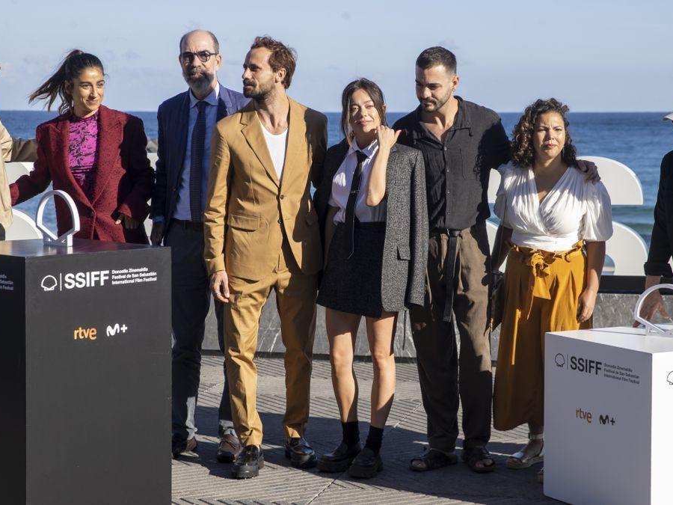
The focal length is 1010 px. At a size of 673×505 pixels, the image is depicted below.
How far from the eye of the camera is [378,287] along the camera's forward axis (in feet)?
15.0

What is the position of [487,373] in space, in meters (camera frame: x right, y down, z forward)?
(0.74, 0.59, 4.92)

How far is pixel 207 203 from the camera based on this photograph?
474cm

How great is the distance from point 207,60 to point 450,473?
233 cm

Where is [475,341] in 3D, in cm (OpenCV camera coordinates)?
(67, 43, 486)

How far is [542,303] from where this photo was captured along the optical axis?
476 centimetres

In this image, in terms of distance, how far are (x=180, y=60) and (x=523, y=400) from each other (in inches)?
93.3

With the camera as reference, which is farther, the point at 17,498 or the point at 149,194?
the point at 149,194

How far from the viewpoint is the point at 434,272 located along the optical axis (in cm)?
480

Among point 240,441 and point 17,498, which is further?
point 240,441

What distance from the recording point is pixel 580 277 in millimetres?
4763

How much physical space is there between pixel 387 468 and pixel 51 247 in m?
2.04

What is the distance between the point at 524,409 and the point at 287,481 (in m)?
1.19

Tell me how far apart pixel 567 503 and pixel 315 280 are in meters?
1.54

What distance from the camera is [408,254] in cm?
460

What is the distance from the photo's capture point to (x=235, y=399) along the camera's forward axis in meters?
4.80

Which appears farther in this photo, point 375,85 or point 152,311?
point 375,85

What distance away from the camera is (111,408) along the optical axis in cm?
367

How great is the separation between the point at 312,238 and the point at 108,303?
141 centimetres

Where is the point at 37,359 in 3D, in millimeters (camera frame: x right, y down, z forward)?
(-1019, 365, 3442)

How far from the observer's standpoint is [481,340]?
4890mm
